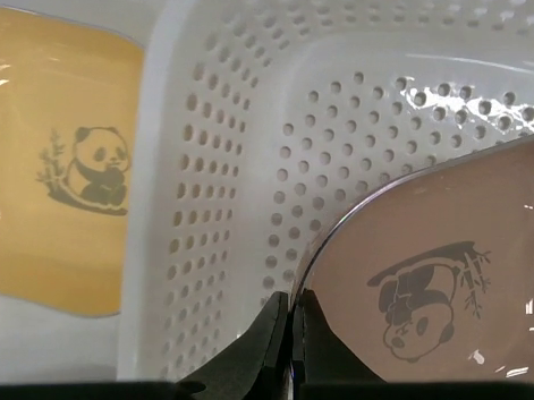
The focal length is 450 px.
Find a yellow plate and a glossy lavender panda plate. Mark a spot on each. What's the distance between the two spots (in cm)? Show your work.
Yellow plate: pixel (43, 88), depth ~ 24.2 cm
Glossy lavender panda plate: pixel (482, 267), depth ~ 20.4 cm
Gap across the image ~ 24.3 cm
Depth gap = 24.2 - 20.4 = 3.8 cm
Distance = sqrt(gap across the image**2 + depth gap**2) = sqrt(24.3**2 + 3.8**2) = 24.6 cm
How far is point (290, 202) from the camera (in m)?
0.237
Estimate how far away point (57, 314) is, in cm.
27.2
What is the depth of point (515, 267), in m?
0.210
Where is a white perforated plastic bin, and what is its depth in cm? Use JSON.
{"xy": [303, 86], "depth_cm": 22.0}
